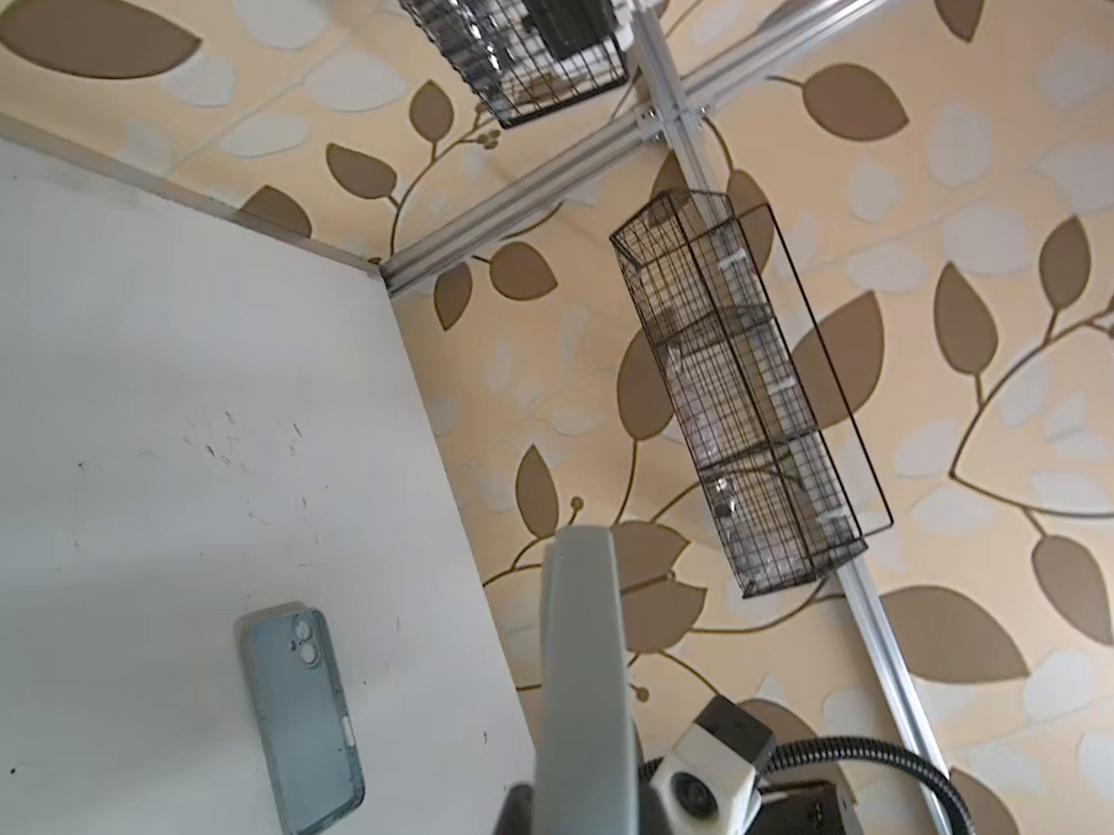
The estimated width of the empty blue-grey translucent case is 0.071 m.
